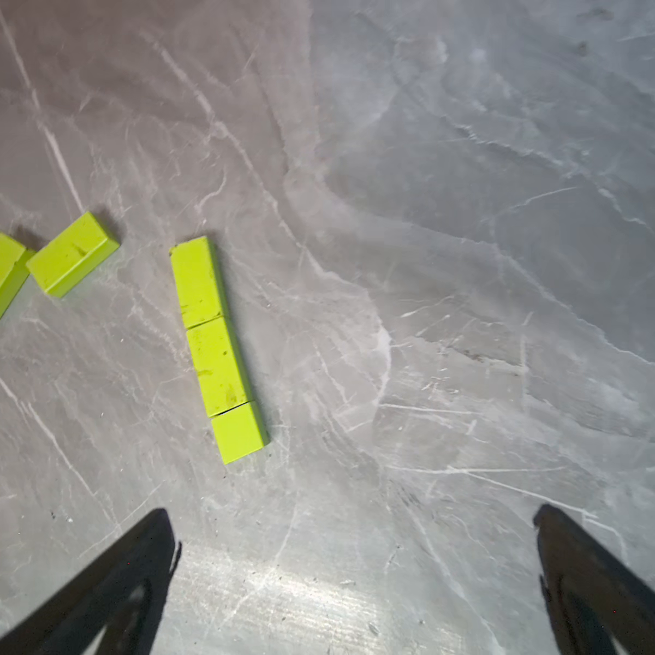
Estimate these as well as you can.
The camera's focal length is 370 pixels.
Operator: vertical offset of the short lime-green block at (84, 244) from the tool axis in the gripper's frame?
Robot: In the wrist camera image, the vertical offset of the short lime-green block at (84, 244) from the gripper's pointing line is 0.4 inches up.
Operator: Checking alignment with the longer lime-green brick at (212, 344): does the arm go left or right?
Robot: The side of the gripper that the longer lime-green brick at (212, 344) is on is the left.
Operator: Is the short lime-green block at (84, 244) left or right of the robot hand?
Robot: With respect to the fingers, the short lime-green block at (84, 244) is located on the left.
Operator: How much does the wrist need to advance for the fingertips to be even with the longer lime-green brick at (212, 344)?
Robot: To be level with the longer lime-green brick at (212, 344), the gripper must still advance 6.5 inches.
